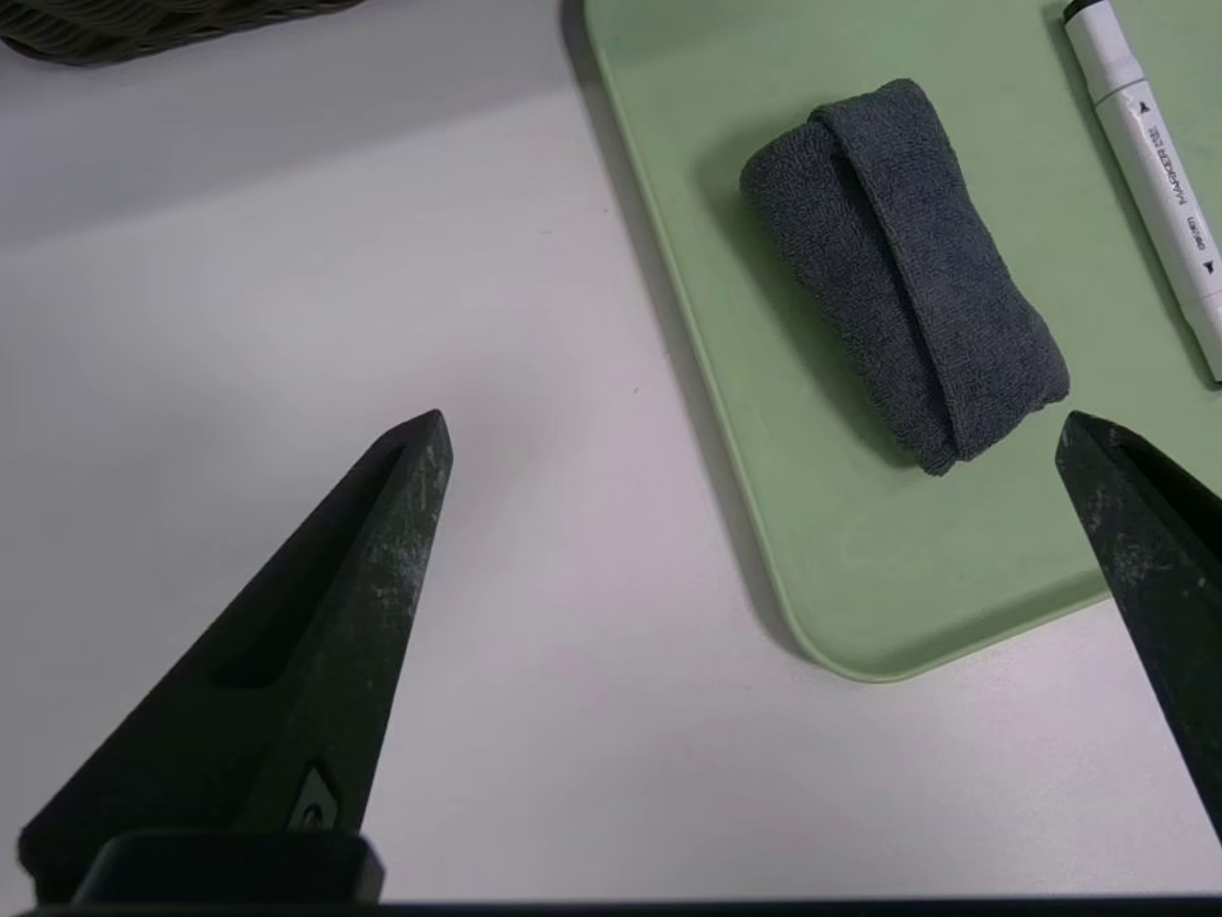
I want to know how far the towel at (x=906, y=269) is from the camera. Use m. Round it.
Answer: It's roughly 0.24 metres from the lens.
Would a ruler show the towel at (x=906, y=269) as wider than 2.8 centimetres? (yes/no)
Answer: yes
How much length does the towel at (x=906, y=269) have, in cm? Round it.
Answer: Estimated 11 centimetres.
